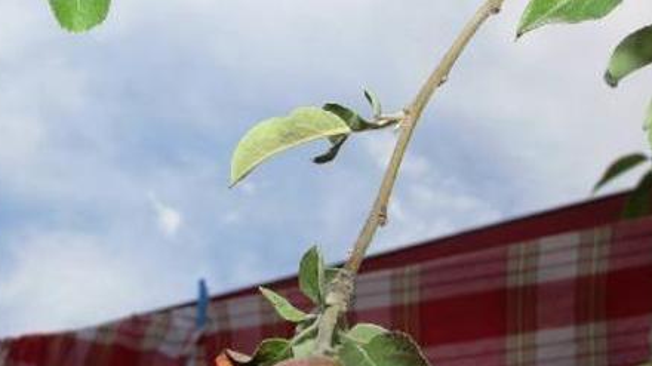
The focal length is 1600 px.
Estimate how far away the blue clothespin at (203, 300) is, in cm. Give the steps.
Opposite edges: (203, 278), (200, 329)
True size ≈ 5.8 cm
Size in the image = sqrt((203 - 200)^2 + (329 - 278)^2) = 51 px
Depth = focal length * true size / size in the image = 1600 * 5.8 / 51 = 182.0 cm
